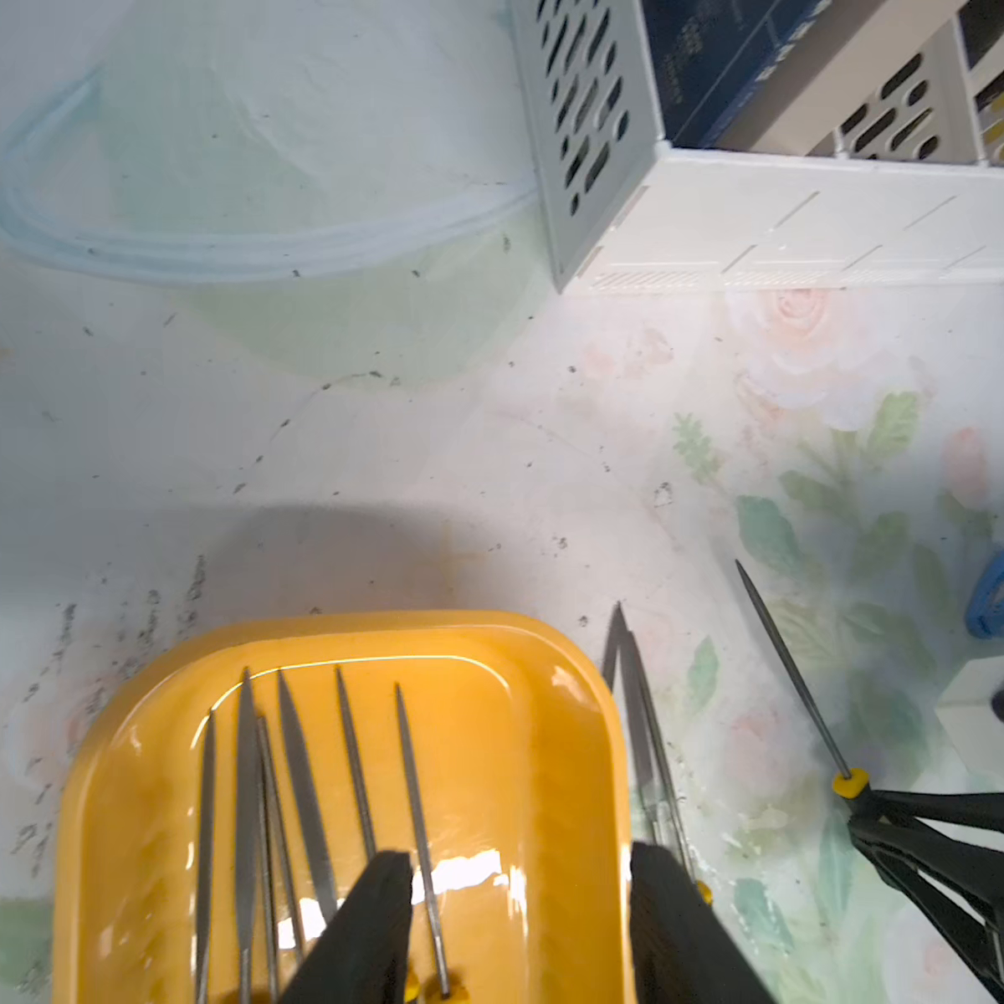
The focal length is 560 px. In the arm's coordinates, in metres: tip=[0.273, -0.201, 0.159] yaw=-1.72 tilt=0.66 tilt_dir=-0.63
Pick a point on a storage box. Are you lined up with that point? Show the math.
Storage box: pixel (517, 758)
Spot straight below the gripper: (399, 705)
Gap right in the image ≈ 0.051 m
Gap up in the image ≈ -0.025 m
Image right, in the arm's axes = (cos(yaw), sin(yaw)) = (cos(-1.72), sin(-1.72)) = (-0.149, -0.989)
Image up, in the arm's axes = (-sin(yaw), cos(yaw)) = (0.989, -0.149)
Move = gap right × image right + gap up × image up = 0.051 × (-0.149, -0.989) + (-0.025) × (0.989, -0.149) = (-0.032, -0.047) m
Goal = tip + move = (0.273, -0.201) + (-0.032, -0.047) = (0.241, -0.248) m
Distance to move = √((-0.032)² + (-0.047)²) = 0.057 m
Lined up (within 0.02 m)? 0.057 ≥ 0.02, so no
